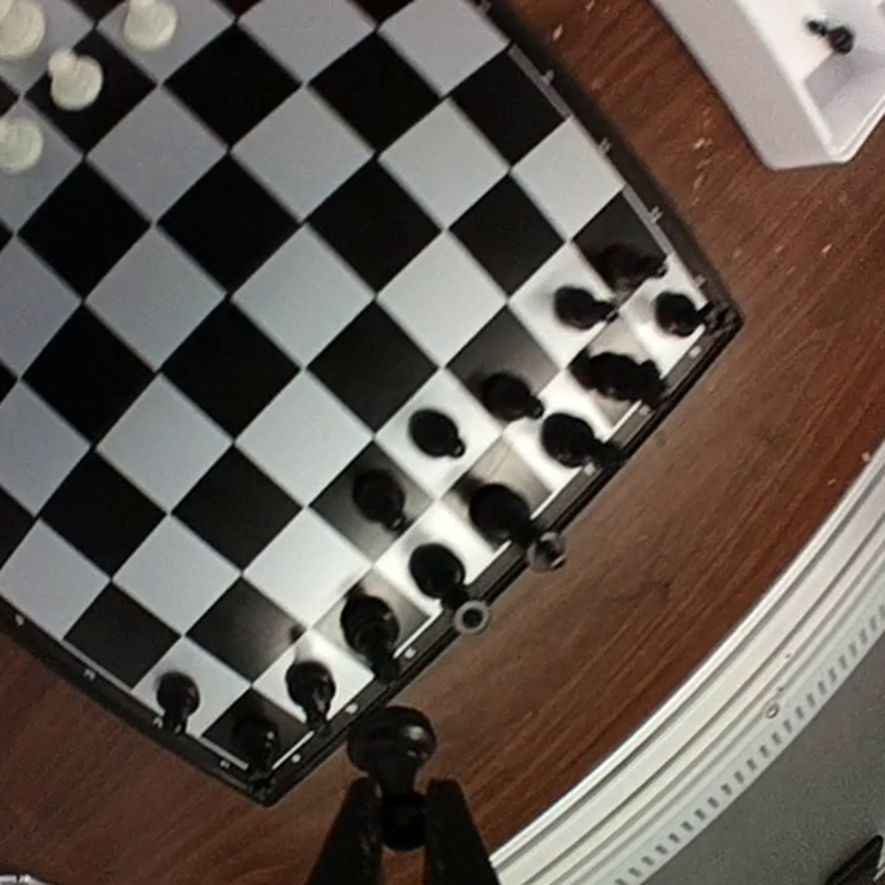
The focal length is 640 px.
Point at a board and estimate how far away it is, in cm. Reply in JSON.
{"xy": [314, 217], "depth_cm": 18.3}
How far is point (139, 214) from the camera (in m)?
0.170
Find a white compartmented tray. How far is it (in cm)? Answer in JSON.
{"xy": [809, 103], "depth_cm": 18.7}
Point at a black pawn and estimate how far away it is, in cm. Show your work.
Position in the image: (432, 432)
Endpoints: (412, 433), (459, 433)
Apparent span = 459 - 412 = 47 px
True span: about 1.5 cm
Depth = focal length * true span / apparent span = 640 * 1.5 / 47 = 20.4 cm
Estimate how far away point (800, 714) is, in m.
0.331
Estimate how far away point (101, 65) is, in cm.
15.4
